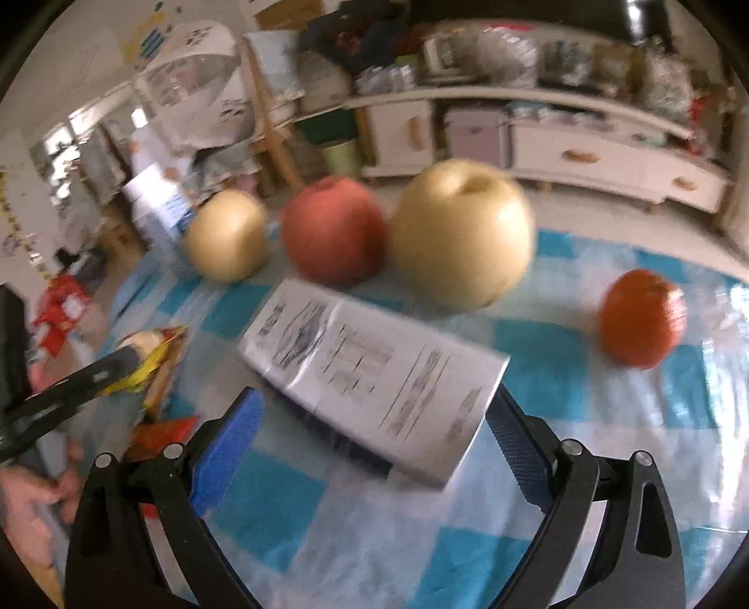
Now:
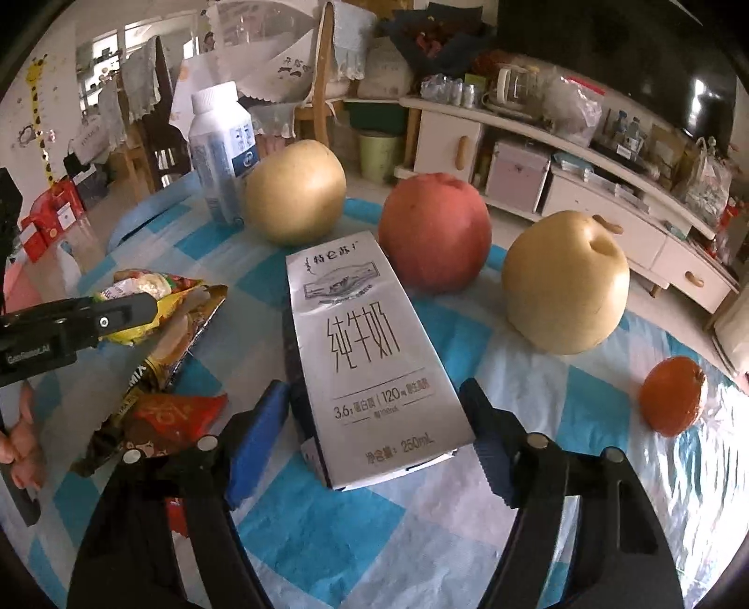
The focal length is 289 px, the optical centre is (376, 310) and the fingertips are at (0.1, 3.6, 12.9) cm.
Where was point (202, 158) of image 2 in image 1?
[150, 234]
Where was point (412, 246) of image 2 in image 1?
[302, 254]
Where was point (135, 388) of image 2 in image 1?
[140, 425]
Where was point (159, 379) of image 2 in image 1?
[156, 414]
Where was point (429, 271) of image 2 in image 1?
[324, 270]
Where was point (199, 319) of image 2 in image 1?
[174, 361]
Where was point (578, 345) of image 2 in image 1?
[480, 294]
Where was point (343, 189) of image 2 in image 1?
[257, 223]
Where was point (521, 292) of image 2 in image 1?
[404, 261]
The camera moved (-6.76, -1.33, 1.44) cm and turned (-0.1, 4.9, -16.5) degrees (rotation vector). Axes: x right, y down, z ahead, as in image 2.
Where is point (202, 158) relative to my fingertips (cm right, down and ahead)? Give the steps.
Match in image 1: (150, 234)
Lens distortion: too large to triangulate
Estimated depth ≈ 18.2 cm
Right of the camera ≈ -14.4 cm
Down from the camera ≈ -12.6 cm
Offset = (right, down, depth) - fingertips = (-14.4, -12.6, 18.2) - (0.1, 3.6, 12.9) = (-14.5, -16.2, 5.3) cm
Would closing now pinch that exact spot? no
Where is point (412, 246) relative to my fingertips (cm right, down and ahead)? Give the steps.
Match in image 1: (302, 254)
Lens distortion: small
Without the rotation = (302, 254) rotated by (0.1, -4.9, 16.5) degrees = (295, 229)
Parallax in x = 295 - 412 = -117 px
Pixels from centre = 295 - 376 = -81 px
Depth = (focal length · move right - pixels from centre · move ahead) / parallax = (289 · (-6.76) - (-81) · 1.44) / (-117) = (-1953.64 - (-116.64)) / (-117) = -1837 / (-117) = 15.7 cm
Right of the camera = (x - centre x) · depth / focal length = (412 - 376) · 15.7 / 289 = 2.0 cm
Down from the camera = (y - centre y) · depth / focal length = (246 - 310) · 15.7 / 289 = -3.5 cm
Offset = (right, down, depth) - fingertips = (2.0, -3.5, 15.7) - (0.1, 3.6, 12.9) = (1.9, -7.1, 2.8) cm
Would closing now pinch that exact spot? no
